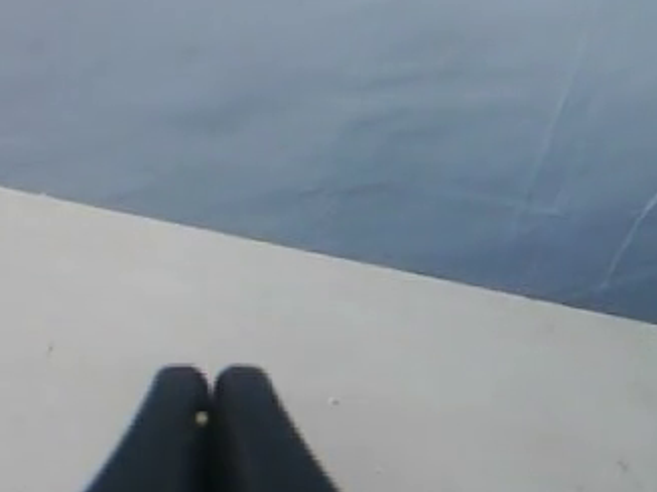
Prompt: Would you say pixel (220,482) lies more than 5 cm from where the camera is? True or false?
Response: True.

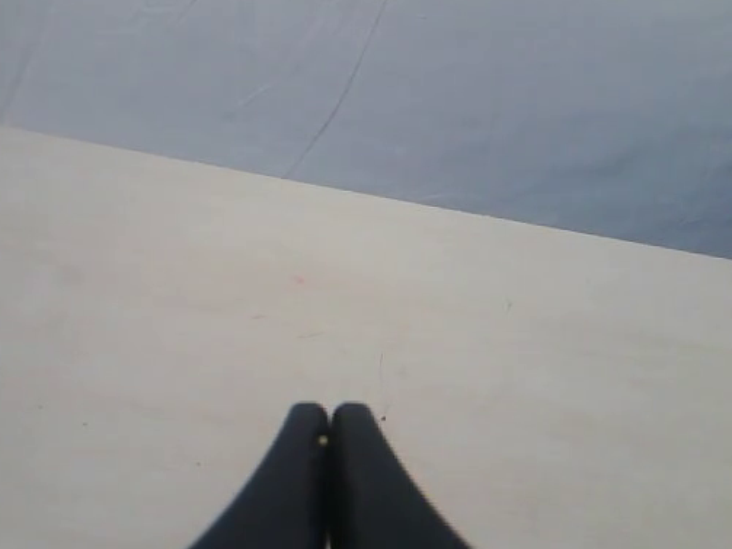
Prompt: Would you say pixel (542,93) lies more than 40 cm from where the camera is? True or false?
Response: True.

